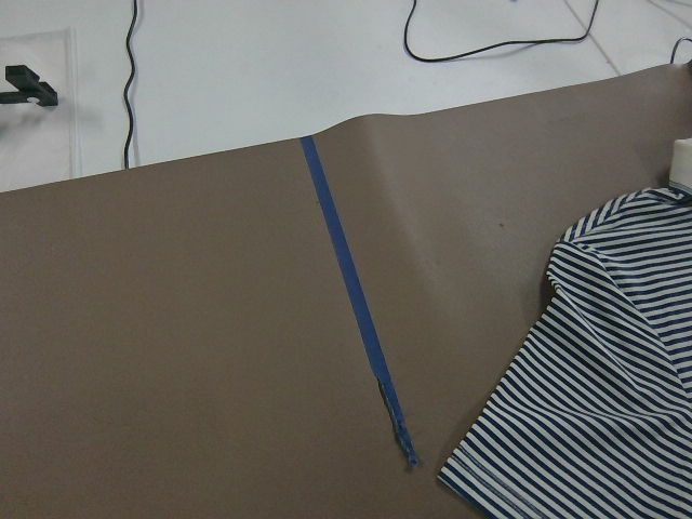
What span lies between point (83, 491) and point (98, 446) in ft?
0.08

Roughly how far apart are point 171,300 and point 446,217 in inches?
8.03

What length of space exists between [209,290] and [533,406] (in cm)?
22.4

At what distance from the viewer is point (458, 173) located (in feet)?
1.29

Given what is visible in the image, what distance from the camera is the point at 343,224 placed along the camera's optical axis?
14.52 inches

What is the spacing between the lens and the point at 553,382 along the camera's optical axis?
325 millimetres

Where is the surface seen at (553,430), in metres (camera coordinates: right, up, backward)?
(0.126, -0.103, -0.307)

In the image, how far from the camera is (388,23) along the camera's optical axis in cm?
62.6

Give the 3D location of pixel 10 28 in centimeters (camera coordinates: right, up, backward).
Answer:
(-39.5, 27.5, -58.5)

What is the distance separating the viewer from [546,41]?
0.63 meters

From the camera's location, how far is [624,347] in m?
0.33

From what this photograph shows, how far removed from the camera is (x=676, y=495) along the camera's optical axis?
0.29 meters

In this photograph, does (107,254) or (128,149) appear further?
(128,149)

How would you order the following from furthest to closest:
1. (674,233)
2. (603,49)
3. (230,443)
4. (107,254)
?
(603,49)
(674,233)
(107,254)
(230,443)

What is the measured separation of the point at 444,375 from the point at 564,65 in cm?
46.9

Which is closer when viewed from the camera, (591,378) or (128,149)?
(591,378)

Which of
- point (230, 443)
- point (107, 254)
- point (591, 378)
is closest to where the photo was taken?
point (230, 443)

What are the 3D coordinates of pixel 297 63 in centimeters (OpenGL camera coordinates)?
(-5.7, 23.2, -58.6)

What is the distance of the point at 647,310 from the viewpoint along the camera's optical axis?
1.140ft

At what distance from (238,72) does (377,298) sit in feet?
1.19

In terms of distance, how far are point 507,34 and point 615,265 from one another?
1.308 ft

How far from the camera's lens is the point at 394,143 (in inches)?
15.88

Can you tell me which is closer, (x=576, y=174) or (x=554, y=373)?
(x=554, y=373)
